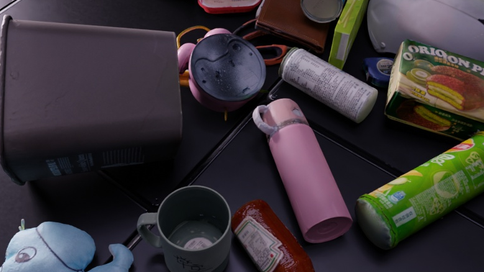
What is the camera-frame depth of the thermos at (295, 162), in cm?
76.5
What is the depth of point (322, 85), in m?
0.84
